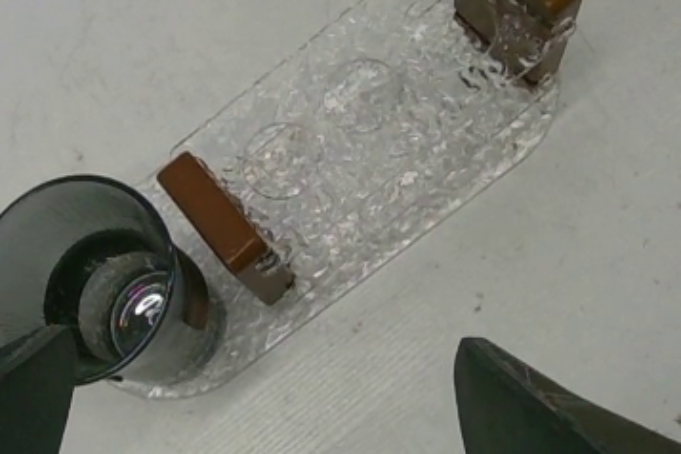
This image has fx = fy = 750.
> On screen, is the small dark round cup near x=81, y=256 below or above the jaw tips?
above
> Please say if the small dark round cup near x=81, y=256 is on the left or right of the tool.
left
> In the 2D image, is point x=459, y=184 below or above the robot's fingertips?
above
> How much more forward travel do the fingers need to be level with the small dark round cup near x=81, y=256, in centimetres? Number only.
13
